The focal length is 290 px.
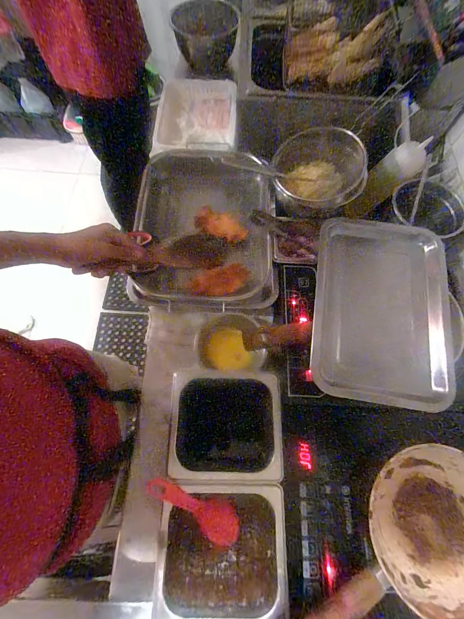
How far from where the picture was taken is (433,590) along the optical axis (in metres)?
0.382

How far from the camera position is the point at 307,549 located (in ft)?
1.324

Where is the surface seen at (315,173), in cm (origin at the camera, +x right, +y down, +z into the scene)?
(17.3, -28.0, 60.1)

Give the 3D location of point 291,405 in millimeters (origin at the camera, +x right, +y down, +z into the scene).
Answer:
(98, 158, 478)

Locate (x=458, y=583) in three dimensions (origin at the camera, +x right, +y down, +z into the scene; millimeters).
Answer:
(302, 364, 387)

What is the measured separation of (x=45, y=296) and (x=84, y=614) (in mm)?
678

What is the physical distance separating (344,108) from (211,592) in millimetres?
992

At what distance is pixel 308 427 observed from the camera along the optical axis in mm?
466

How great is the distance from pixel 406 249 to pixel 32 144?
1.949 metres

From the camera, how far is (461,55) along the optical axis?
1.685ft

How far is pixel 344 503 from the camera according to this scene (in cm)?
42.3

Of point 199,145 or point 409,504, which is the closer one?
point 409,504

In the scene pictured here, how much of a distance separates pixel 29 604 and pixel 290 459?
42.9cm

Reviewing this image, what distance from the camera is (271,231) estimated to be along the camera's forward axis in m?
0.588

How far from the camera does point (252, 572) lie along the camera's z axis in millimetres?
394

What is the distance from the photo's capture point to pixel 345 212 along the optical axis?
1.887ft

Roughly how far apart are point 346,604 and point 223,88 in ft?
3.254

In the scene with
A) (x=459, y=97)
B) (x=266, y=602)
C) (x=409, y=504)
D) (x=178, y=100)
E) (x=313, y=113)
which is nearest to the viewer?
(x=266, y=602)

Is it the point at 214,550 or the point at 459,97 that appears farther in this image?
the point at 459,97

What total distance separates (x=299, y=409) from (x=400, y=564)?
23.1cm

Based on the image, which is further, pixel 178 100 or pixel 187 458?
pixel 178 100

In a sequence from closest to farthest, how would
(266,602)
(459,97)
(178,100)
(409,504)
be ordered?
(266,602)
(409,504)
(459,97)
(178,100)

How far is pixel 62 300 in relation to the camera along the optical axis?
2.710 ft
